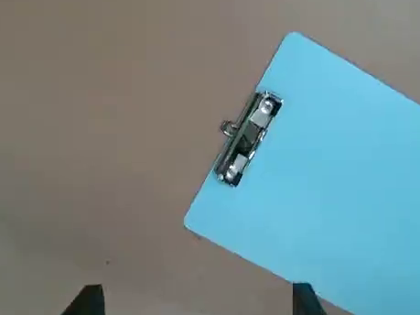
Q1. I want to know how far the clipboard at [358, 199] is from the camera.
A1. 35.9 cm

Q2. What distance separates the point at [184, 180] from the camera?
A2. 35.9 cm

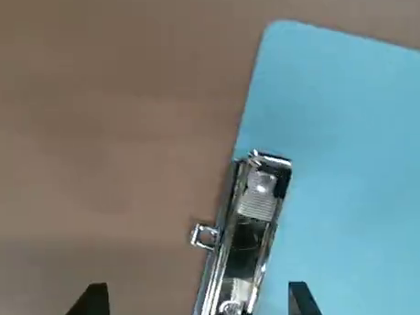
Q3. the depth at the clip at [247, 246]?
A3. 17.3 cm

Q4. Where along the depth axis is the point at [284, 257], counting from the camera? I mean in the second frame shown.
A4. 17.9 cm

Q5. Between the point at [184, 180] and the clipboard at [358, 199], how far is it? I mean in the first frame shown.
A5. 18.0 cm

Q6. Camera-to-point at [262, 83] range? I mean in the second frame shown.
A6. 16.6 cm

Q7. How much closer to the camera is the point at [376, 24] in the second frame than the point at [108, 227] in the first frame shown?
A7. 21.1 cm

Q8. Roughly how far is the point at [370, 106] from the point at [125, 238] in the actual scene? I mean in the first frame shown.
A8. 28.1 cm

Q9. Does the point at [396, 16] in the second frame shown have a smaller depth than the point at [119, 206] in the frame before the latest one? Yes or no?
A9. Yes

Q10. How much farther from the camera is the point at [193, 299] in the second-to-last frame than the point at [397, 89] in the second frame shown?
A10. 21.6 cm

